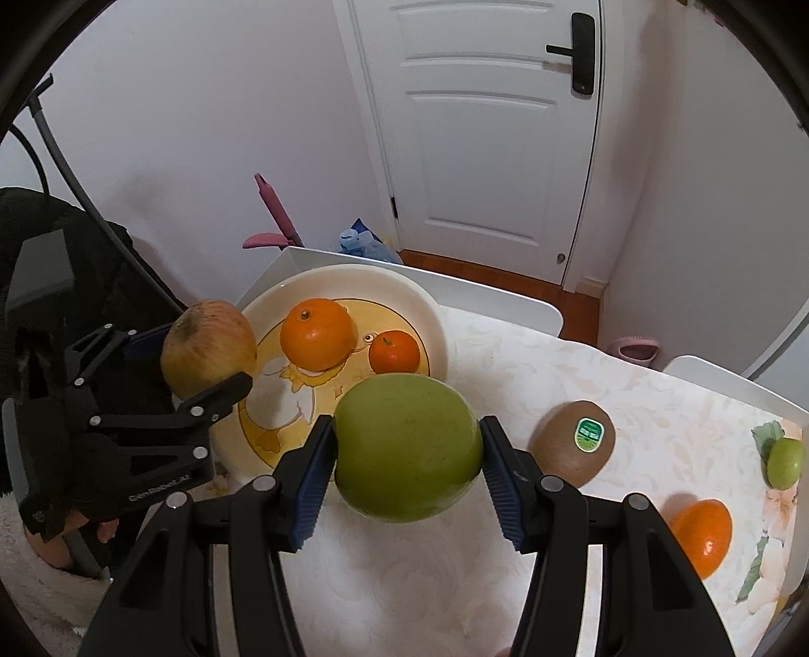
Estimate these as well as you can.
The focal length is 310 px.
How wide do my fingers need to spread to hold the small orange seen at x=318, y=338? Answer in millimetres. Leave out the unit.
56

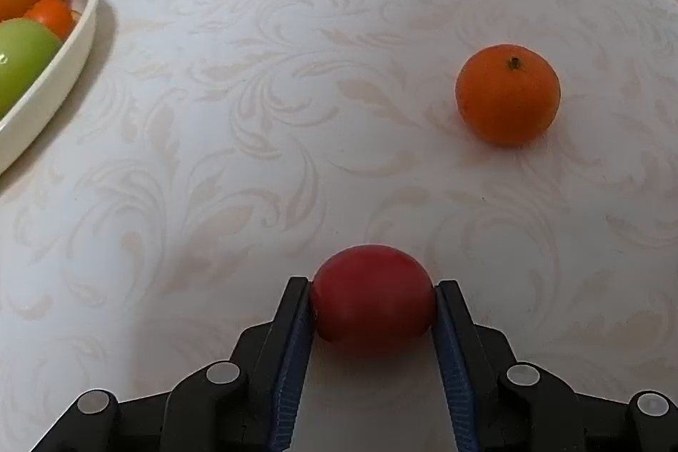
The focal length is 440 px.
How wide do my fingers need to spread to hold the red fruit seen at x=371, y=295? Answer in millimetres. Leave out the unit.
30

